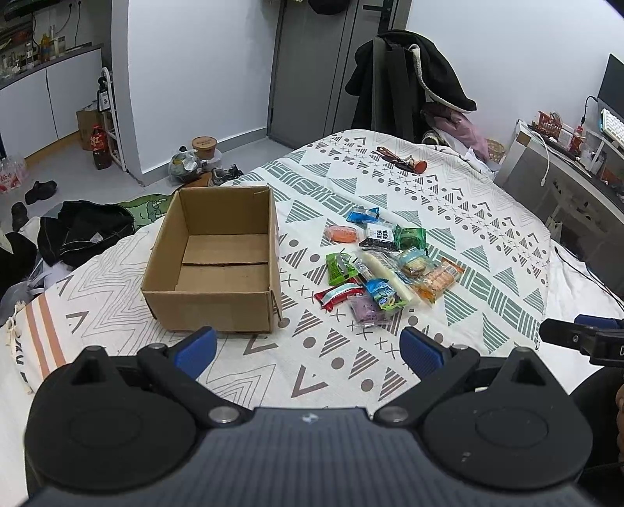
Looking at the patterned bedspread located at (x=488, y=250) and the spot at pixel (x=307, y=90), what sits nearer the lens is the patterned bedspread located at (x=488, y=250).
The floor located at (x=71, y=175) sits 51 in from the camera.
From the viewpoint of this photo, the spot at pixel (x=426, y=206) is 24 in away.
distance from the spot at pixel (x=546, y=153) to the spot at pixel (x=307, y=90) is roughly 52 in
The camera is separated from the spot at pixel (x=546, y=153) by 22 in.
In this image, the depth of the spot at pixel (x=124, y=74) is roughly 35 in.
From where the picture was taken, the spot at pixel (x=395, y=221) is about 22 in away.
